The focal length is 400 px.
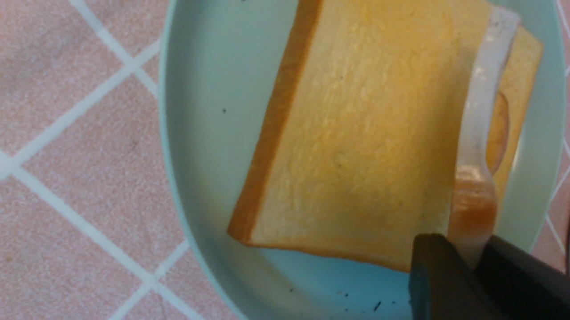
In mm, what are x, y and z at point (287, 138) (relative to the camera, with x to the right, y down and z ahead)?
(-2, -9, 120)

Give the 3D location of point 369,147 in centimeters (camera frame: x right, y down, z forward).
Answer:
(2.5, -0.6, 13.1)

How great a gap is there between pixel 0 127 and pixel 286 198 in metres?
0.077

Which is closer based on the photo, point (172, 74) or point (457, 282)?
point (457, 282)

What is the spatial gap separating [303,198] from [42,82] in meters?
0.078

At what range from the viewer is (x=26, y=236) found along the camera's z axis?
10.7 cm

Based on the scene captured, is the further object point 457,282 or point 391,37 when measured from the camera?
point 391,37

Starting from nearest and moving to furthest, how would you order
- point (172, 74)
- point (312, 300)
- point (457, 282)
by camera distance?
point (457, 282) < point (172, 74) < point (312, 300)

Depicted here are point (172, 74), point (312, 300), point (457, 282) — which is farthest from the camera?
point (312, 300)

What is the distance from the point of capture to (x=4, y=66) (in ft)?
0.335

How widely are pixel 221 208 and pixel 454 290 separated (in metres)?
0.073

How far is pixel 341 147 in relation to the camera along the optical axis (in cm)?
12.7

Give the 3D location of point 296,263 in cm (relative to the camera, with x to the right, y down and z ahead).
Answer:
(0.1, 3.5, 14.7)

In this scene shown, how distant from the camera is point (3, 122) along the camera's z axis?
103 mm

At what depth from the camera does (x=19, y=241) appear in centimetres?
10.6

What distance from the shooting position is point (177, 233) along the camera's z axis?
0.420 ft

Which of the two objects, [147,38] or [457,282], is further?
[147,38]

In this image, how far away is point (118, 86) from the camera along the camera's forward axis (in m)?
0.116

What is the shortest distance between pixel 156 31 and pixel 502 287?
114mm

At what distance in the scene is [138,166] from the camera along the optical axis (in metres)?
0.121

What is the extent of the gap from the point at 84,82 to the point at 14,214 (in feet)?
0.129

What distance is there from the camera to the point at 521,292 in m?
0.085

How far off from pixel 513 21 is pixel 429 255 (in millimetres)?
81
